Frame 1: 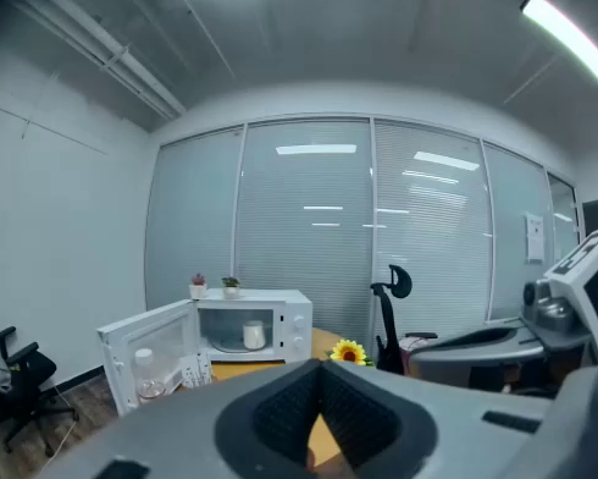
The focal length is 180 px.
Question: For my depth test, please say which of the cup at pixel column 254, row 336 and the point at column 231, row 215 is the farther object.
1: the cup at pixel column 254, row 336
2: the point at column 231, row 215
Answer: 2

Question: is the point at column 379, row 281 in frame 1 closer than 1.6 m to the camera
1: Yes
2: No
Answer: 1

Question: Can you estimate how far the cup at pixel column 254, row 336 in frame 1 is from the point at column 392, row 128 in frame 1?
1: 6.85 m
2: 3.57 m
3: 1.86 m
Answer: 3

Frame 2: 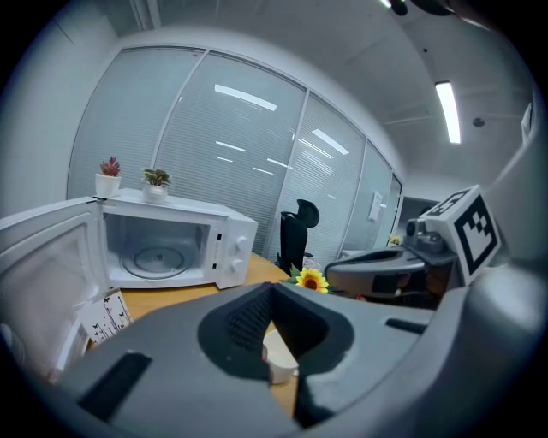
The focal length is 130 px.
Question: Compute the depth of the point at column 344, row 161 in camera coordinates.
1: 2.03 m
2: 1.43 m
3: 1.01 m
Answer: 2

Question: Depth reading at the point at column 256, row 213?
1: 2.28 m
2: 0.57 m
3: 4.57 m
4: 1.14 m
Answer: 4

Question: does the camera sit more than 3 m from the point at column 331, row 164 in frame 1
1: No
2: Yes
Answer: 1

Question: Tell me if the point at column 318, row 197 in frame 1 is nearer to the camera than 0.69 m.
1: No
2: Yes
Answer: 1

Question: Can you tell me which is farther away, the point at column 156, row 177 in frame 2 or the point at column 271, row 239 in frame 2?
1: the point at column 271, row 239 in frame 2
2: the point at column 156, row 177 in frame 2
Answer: 1

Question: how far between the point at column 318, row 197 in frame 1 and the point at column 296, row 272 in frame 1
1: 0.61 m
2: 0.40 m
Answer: 1

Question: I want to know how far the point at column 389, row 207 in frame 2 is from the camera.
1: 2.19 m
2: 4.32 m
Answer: 1

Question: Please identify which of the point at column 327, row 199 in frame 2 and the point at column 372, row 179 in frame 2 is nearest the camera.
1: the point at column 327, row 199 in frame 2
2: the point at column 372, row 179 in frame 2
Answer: 1

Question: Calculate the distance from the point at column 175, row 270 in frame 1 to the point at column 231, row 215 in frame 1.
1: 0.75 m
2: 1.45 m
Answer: 1

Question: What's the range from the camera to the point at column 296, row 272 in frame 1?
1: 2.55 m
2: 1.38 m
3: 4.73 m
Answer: 2

